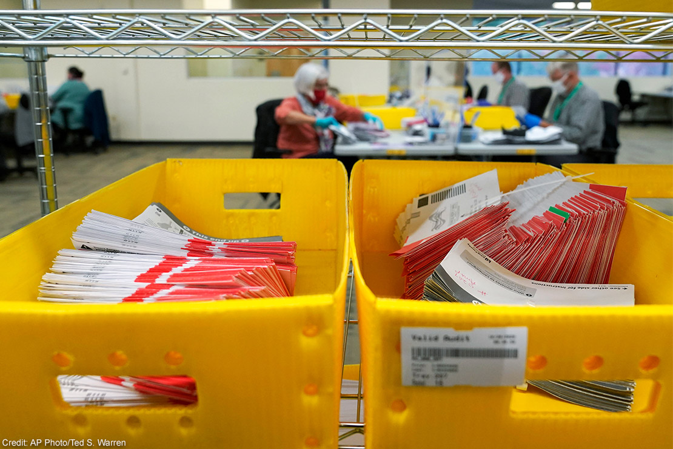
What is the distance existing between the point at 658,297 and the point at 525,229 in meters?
0.21

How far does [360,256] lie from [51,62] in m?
7.68

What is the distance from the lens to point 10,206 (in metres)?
4.48

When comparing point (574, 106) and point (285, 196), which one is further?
point (574, 106)

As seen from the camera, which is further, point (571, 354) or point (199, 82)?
point (199, 82)

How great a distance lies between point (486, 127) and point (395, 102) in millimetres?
1794

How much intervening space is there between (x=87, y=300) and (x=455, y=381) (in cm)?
45

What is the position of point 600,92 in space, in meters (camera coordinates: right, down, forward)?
(5.41, -2.70, 10.18)

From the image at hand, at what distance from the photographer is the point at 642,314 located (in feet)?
1.51

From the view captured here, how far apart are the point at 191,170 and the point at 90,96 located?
672cm

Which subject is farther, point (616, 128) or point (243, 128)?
point (243, 128)

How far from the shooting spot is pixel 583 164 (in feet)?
3.51

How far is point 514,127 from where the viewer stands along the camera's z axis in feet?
13.6

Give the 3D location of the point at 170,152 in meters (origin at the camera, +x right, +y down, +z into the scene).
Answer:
(-2.47, -1.07, 7.38)

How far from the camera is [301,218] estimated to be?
113 centimetres

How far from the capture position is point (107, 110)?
788cm

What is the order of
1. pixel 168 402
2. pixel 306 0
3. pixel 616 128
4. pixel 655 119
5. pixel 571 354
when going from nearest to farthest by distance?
pixel 571 354 < pixel 168 402 < pixel 616 128 < pixel 306 0 < pixel 655 119

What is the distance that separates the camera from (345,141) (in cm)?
312

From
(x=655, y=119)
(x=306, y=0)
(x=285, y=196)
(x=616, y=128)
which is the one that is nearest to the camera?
(x=285, y=196)

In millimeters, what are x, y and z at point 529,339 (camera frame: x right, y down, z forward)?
(178, 106, 458)

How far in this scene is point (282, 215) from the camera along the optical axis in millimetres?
1125

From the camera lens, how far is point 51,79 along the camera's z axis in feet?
24.7

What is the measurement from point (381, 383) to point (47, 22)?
25.7 inches
